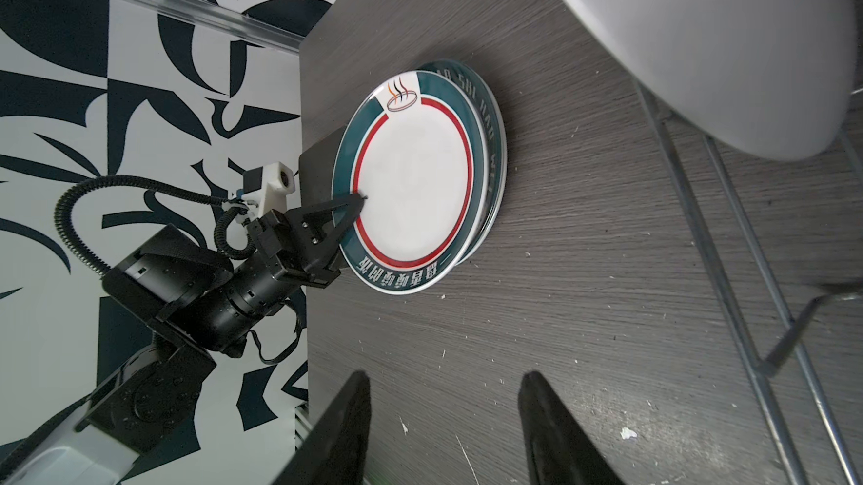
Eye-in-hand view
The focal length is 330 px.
Counting only the direction the gripper points, the teal-lettered plate @ (411, 158) is ahead of the jaw tips by 27.4 cm.
To reach the teal-lettered plate @ (411, 158), the hand has to go left.
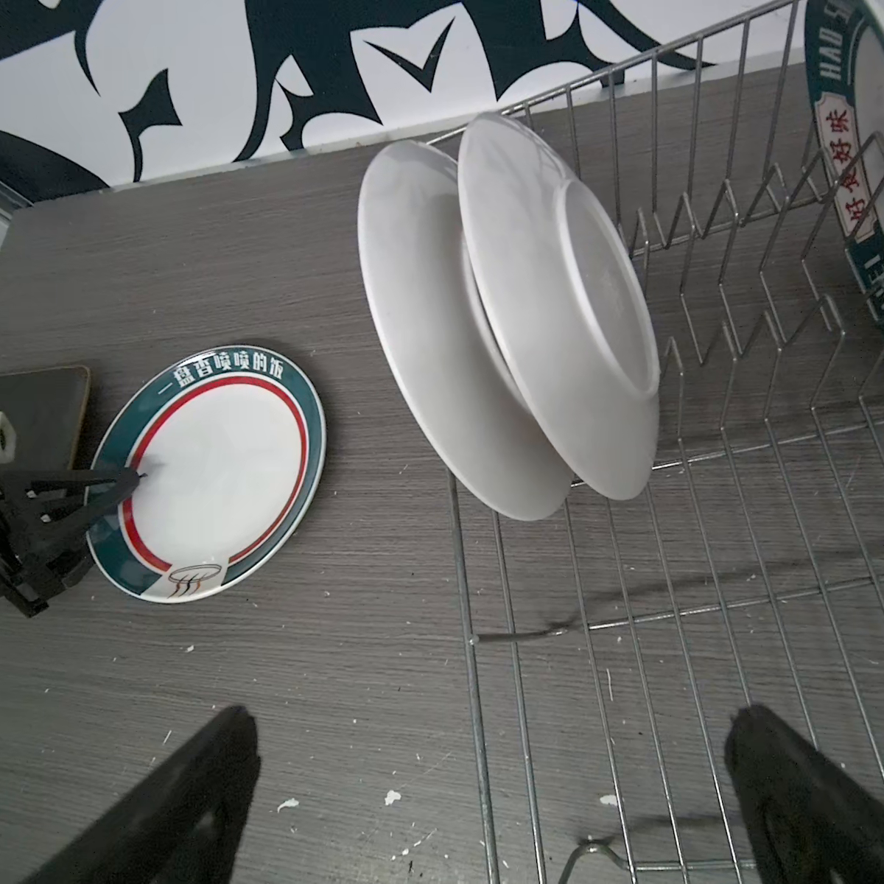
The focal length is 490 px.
Counting only the direction the gripper points, the teal-rimmed lettered plate @ (222, 431) is ahead of the jaw tips by 32.6 cm.
To reach the teal-rimmed lettered plate @ (222, 431), the hand has to go left.
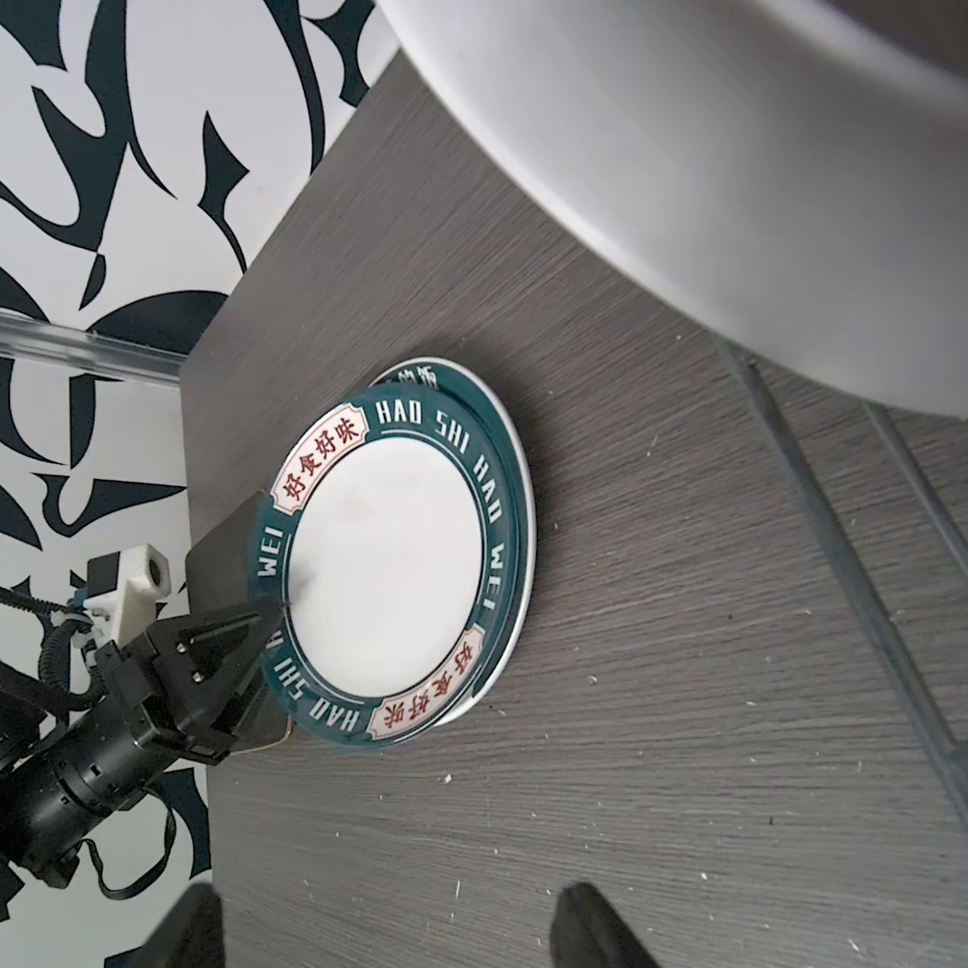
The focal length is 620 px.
Counting only the direction the gripper points, the round plate @ (404, 435) is ahead of the jaw tips by 30.7 cm.
To reach the round plate @ (404, 435), the hand has to go right.
